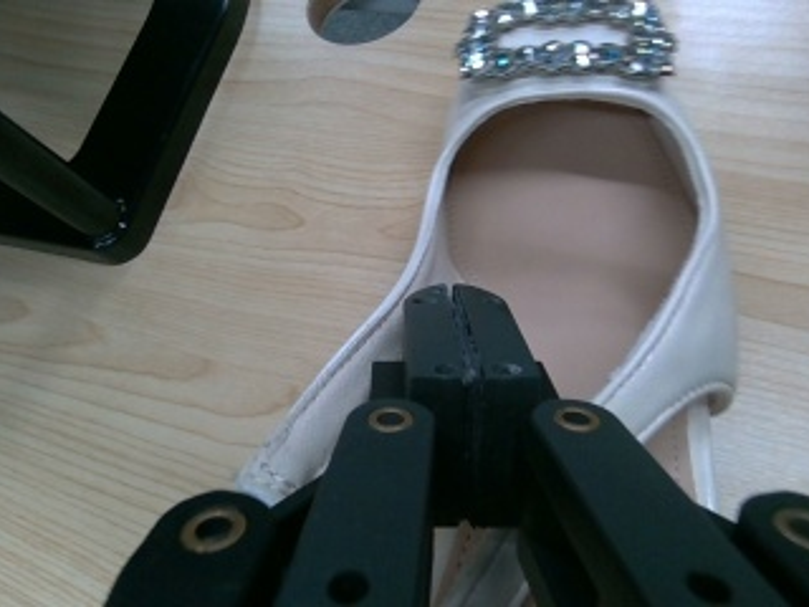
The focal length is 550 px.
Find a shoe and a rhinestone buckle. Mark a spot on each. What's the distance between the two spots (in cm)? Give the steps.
Shoe: pixel (572, 208), depth ≈ 17.4 cm
Rhinestone buckle: pixel (635, 59), depth ≈ 15.8 cm
Offset across the image ≈ 4.3 cm
Depth offset = 17.4 - 15.8 = 1.6 cm
Distance = sqrt(offset across the image^2 + depth offset^2) = sqrt(4.3^2 + 1.6^2) = 4.6 cm
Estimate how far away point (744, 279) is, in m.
0.157
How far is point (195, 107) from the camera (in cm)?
22.0
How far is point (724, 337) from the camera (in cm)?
13.1
